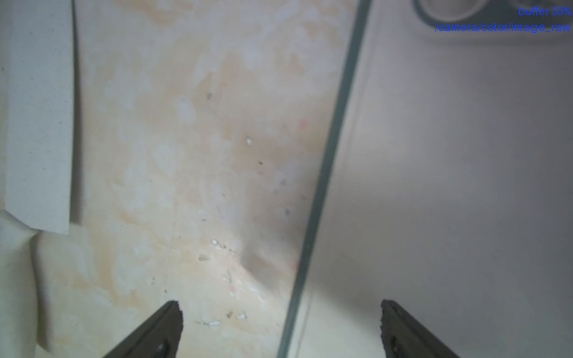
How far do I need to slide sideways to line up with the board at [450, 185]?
3.1 inches right

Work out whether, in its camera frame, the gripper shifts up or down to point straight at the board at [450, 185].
up

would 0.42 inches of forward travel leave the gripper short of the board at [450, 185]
yep

